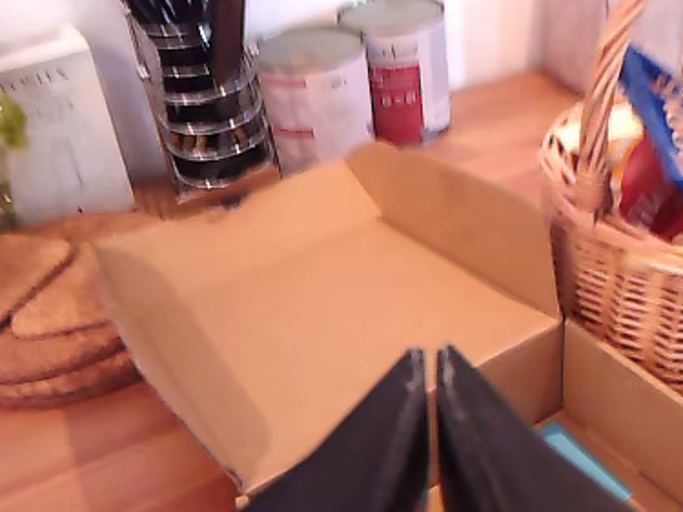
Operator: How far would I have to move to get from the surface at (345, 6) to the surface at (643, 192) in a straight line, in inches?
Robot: 16.6
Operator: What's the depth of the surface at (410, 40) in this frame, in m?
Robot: 0.699
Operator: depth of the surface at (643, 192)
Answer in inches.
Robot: 17.2
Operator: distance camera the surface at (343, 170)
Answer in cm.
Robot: 55.7
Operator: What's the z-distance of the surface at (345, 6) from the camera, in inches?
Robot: 30.3
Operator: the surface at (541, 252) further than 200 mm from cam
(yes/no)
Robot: Yes.
